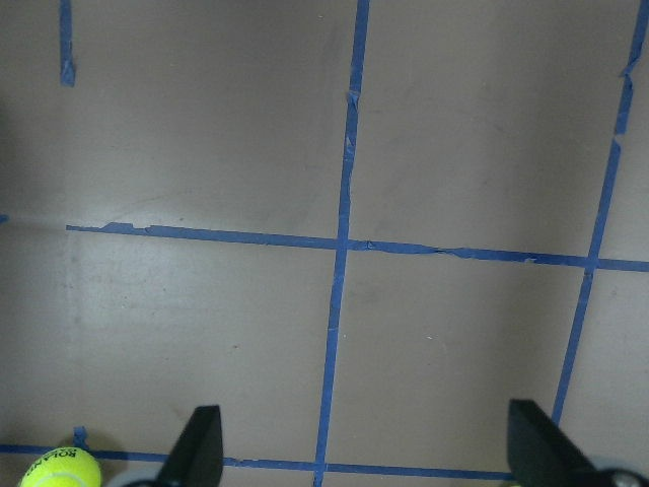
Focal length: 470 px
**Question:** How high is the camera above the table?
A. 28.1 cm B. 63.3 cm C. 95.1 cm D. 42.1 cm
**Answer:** D

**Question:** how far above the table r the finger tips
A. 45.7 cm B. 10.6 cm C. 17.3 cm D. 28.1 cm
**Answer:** D

